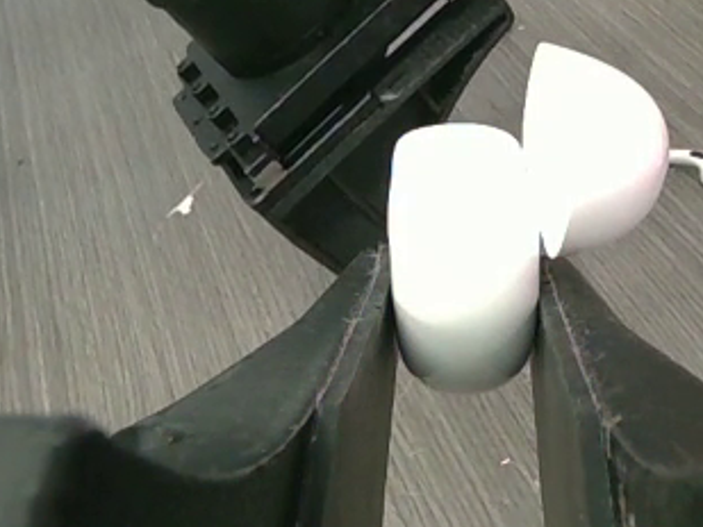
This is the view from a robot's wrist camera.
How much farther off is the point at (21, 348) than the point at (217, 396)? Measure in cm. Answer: 29.4cm
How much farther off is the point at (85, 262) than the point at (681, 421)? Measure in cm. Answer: 33.3cm
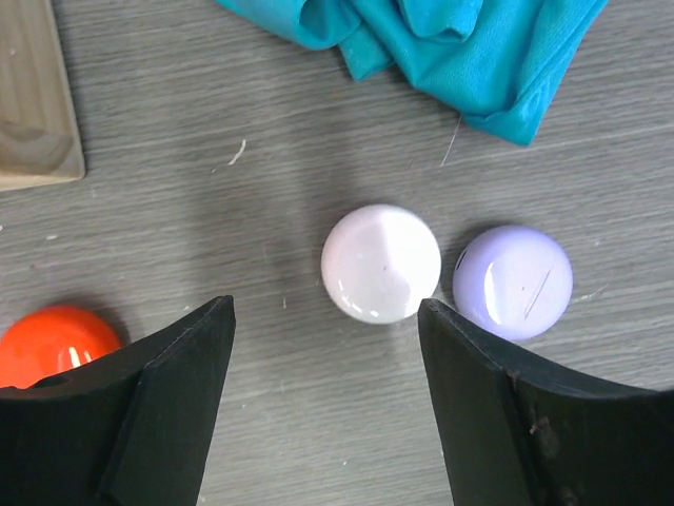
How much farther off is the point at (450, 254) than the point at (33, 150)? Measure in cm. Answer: 4.5cm
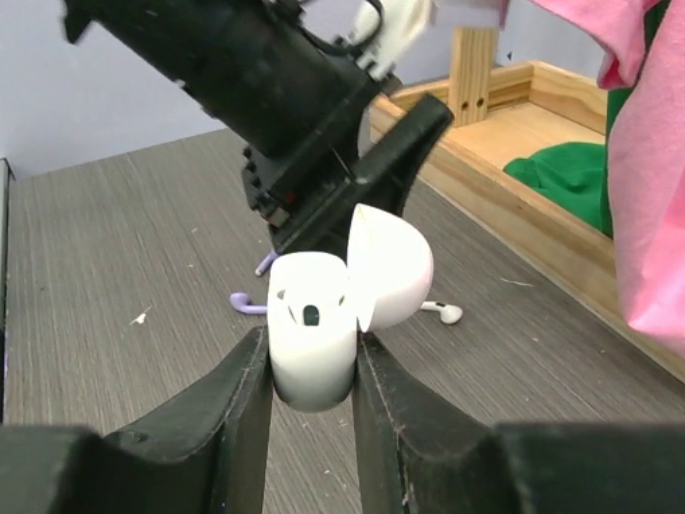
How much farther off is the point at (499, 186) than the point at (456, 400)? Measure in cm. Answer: 11.0cm
